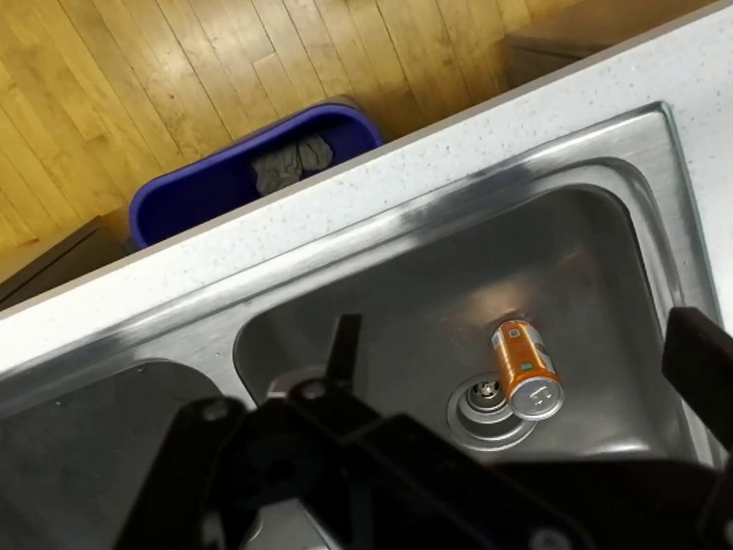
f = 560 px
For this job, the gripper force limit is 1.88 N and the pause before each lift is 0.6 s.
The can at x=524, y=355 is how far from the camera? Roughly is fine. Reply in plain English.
Estimated at 0.56 m.
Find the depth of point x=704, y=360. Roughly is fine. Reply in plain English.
It's roughly 0.13 m from the lens.
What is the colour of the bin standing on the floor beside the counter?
Dark blue
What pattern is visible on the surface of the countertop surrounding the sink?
Small speckles
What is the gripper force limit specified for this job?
1.88 N
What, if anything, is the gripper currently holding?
The gripper is not holding anything.
